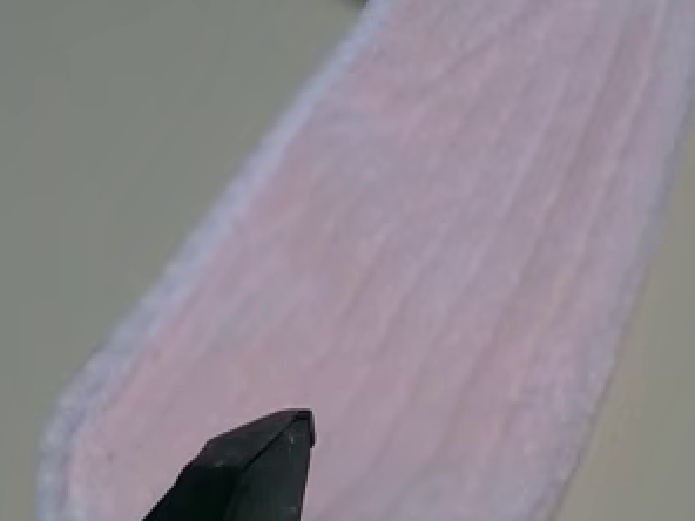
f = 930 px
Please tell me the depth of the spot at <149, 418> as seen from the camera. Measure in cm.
About 21.5 cm.
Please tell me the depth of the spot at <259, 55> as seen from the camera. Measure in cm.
About 34.5 cm.
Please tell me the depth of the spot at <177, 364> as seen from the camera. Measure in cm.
About 22.7 cm.
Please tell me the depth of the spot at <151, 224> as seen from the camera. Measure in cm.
About 28.7 cm.
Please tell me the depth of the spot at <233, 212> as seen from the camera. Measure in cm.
About 26.8 cm.
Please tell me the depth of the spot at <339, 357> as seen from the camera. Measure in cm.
About 21.8 cm.
